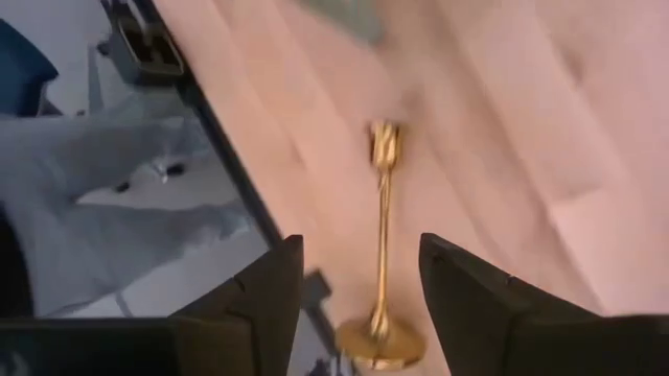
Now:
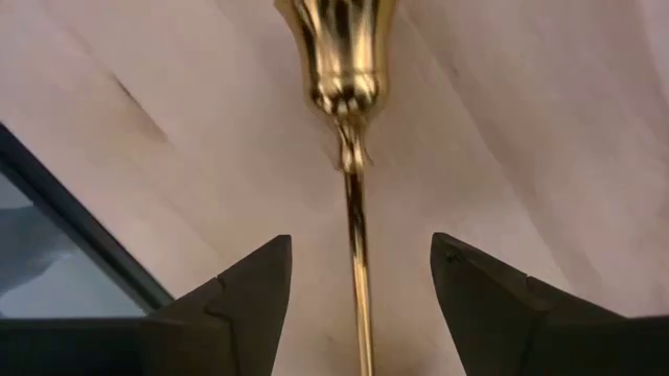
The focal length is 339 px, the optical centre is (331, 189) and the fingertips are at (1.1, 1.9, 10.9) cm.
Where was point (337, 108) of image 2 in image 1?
[380, 166]
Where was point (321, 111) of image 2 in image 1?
[373, 167]
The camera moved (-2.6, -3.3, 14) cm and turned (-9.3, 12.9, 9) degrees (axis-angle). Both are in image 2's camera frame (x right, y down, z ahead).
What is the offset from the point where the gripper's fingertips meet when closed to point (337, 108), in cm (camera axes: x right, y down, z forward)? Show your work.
Match in image 1: (380, 166)
Lens distortion: small
Without the rotation = (380, 166) rotated by (9.3, -12.9, -9) degrees = (295, 108)
Disparity in x = 295 - 337 = -42 px
Pixels from centre = 295 - 331 = -36 px
Depth = (focal length * move right - pixels from centre * move ahead) / disparity = (339 * (-2.6) - (-36) * 14) / (-42) = (-881.4 - (-504)) / (-42) = -377.4 / (-42) = 9.0 cm
Right of the camera = (x - centre x) * depth / focal length = (337 - 331) * 9.0 / 339 = 0.2 cm
Down from the camera = (y - centre y) * depth / focal length = (108 - 189) * 9.0 / 339 = -2.2 cm
Offset = (right, down, depth) - fingertips = (0.2, -2.2, 9.0) - (1.1, 1.9, 10.9) = (-0.9, -4.1, -1.9) cm
Would the fingertips close on that exact spot? no
